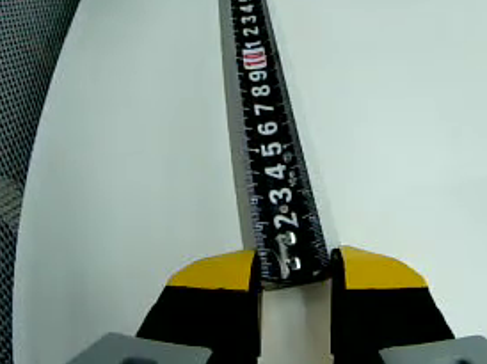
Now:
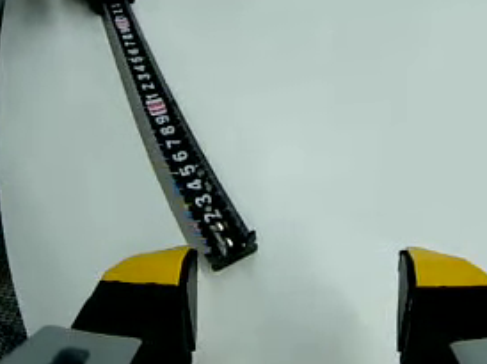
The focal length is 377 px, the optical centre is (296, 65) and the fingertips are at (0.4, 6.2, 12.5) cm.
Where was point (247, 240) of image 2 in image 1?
[324, 265]
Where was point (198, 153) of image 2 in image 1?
[291, 130]
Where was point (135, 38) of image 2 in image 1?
out of view
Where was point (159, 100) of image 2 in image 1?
[260, 50]
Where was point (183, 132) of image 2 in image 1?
[280, 97]
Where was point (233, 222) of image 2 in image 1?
[310, 238]
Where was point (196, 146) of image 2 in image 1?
[290, 120]
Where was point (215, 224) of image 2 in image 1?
[287, 233]
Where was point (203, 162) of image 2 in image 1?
[294, 144]
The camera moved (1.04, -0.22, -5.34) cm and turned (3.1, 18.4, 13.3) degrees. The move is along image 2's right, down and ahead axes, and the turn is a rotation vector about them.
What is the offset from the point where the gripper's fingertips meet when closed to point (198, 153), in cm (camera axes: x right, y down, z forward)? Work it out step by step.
In image 1: (291, 130)
Lens distortion: too large to triangulate
Estimated depth ≈ 19.4 cm
Right of the camera ≈ -5.3 cm
Down from the camera ≈ 4.7 cm
From the fingertips = (right, down, depth) - fingertips = (-5.3, 4.7, 19.4) - (0.4, 6.2, 12.5) = (-5.7, -1.5, 6.9) cm
Between the fingers? no
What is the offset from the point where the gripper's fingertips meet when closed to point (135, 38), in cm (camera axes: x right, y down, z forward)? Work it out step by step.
In image 1: out of view, so can't triangulate
Estimated depth ≈ 26.1 cm
Right of the camera ≈ -11.9 cm
Down from the camera ≈ -2.0 cm
From the fingertips = (right, down, depth) - fingertips = (-11.9, -2.0, 26.1) - (0.4, 6.2, 12.5) = (-12.3, -8.2, 13.6) cm
Between the fingers? no
